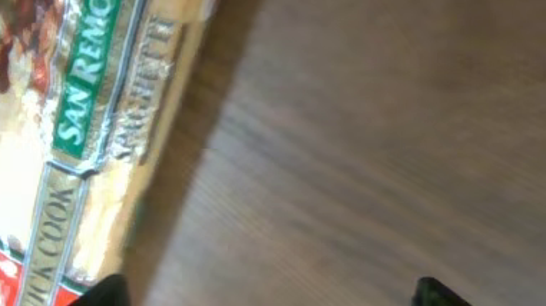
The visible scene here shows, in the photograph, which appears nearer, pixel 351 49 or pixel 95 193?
pixel 351 49

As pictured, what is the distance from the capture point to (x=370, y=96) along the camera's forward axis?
0.479ft

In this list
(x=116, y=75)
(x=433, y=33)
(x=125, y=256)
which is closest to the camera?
(x=433, y=33)

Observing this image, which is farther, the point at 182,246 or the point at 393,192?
the point at 182,246

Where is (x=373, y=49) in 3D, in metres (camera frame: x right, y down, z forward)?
(0.031, -0.032, 0.143)

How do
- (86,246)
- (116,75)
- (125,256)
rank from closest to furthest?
(116,75)
(86,246)
(125,256)

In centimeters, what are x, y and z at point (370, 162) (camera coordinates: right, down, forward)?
(3.1, 0.3, 15.0)

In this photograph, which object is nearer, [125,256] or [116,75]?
[116,75]

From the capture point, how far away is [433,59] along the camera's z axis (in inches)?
5.32

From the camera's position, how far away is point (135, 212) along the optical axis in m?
0.188

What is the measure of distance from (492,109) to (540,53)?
0.062 ft

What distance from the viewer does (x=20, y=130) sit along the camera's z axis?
173 mm

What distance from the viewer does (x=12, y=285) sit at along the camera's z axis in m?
0.194

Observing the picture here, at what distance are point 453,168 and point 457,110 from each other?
1.7 centimetres

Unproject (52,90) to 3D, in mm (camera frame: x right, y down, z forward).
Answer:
(-78, -22, 162)

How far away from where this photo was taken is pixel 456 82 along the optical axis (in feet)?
0.438

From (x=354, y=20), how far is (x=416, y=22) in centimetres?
1.9

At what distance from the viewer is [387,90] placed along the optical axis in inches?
5.63

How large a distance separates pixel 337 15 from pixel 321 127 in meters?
0.037

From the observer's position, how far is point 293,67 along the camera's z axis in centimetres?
15.6

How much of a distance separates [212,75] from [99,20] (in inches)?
1.72

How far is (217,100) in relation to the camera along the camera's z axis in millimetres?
173

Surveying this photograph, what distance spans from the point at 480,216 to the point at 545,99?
0.038 metres
